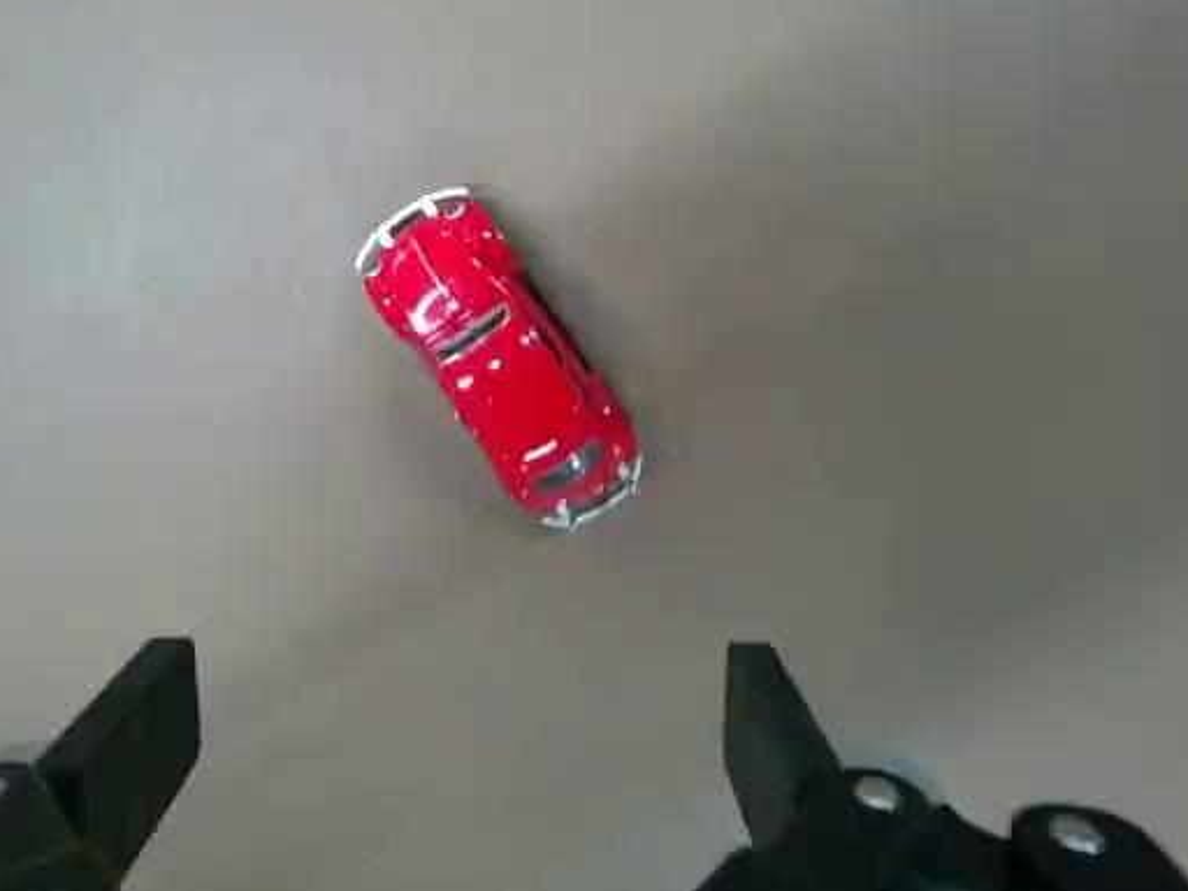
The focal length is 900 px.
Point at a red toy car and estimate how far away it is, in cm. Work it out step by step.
Pixel: (446, 281)
Endpoints: (397, 211), (603, 508)
Apparent span = sqrt((603 - 397)**2 + (508 - 211)**2) = 361 px
Real span ~ 11.6 cm
Depth = focal length * real span / apparent span = 900 * 11.6 / 361 = 28.9 cm
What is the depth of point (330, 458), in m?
0.307
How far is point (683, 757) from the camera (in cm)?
32.8
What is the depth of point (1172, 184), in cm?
28.7
